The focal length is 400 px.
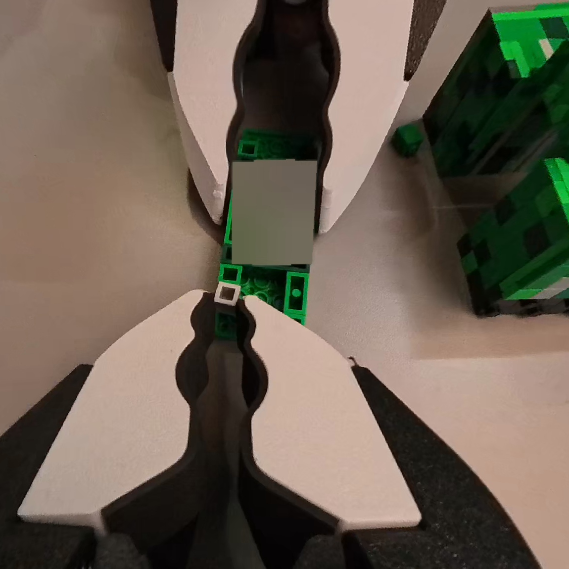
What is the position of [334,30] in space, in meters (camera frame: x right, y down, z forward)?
(0.013, -0.079, 0.141)

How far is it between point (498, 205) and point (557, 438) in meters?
0.08

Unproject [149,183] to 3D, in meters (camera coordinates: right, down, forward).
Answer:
(-0.061, -0.042, 0.172)

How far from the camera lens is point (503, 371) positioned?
0.523 ft

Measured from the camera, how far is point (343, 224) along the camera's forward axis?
177 millimetres

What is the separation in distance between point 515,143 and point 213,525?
0.604 ft

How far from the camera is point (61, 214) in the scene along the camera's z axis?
16.0 cm

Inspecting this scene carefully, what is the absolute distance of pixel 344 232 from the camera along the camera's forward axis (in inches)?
6.93

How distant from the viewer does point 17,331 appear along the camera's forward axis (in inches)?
5.37

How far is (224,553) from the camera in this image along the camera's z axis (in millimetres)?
118

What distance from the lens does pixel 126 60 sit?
0.20 meters

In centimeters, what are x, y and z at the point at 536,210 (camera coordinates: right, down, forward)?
(7.5, -2.1, 14.1)

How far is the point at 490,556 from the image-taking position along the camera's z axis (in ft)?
0.20

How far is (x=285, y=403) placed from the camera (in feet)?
0.27
